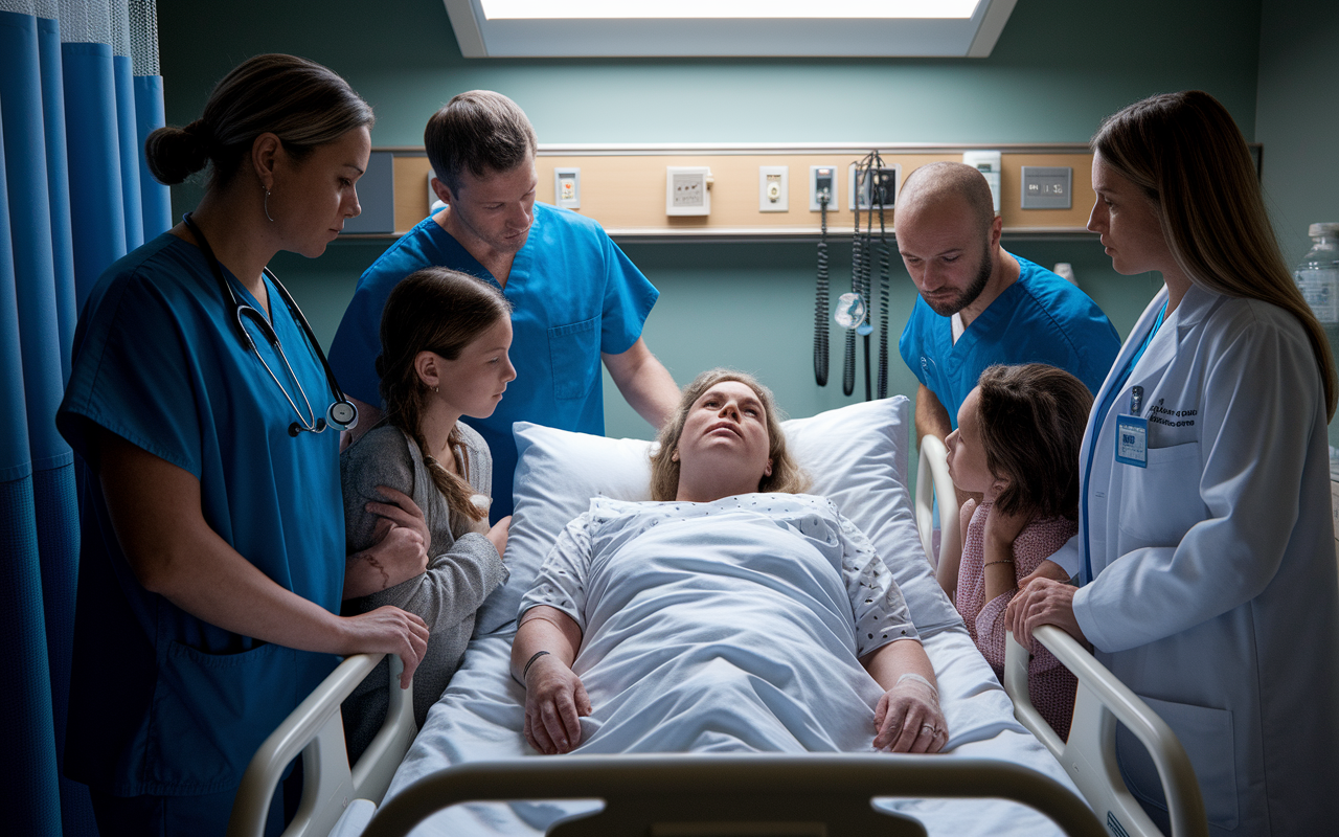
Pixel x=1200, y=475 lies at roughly 1.24 m from the camera.
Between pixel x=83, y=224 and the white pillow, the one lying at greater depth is the white pillow.
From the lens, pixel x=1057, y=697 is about 1.47 m away.
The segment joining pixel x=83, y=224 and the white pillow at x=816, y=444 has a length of 1.26 m.
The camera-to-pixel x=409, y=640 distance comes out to 1.31 m.
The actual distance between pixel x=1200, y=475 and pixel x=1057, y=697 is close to 0.40 m.
